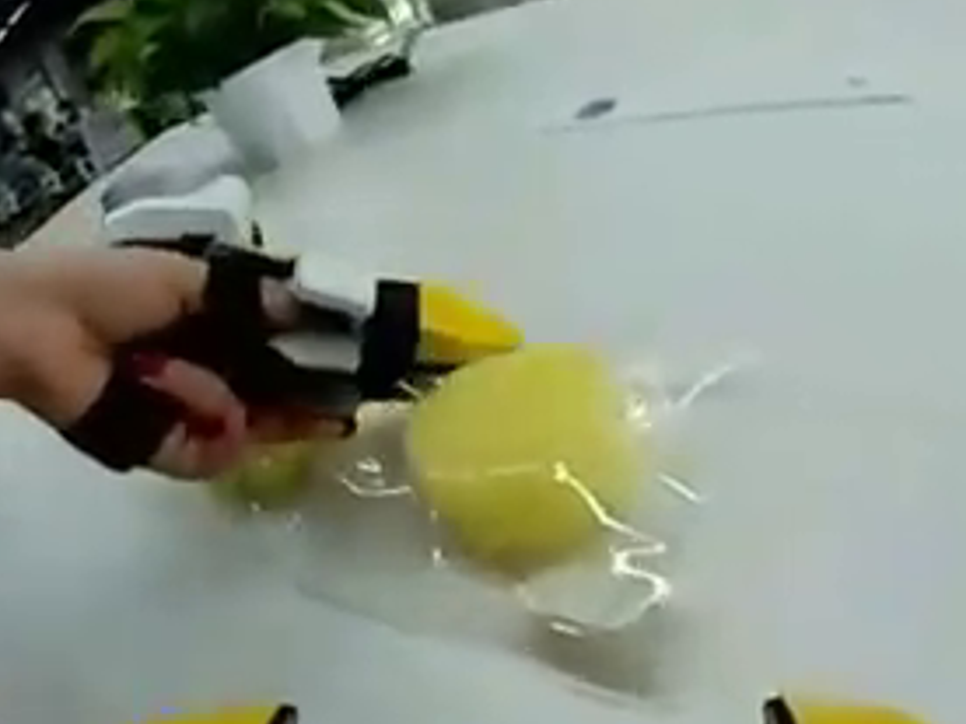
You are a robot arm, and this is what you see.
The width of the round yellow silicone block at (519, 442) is 7.3 cm.
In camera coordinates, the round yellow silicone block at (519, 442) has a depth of 23.8 cm.
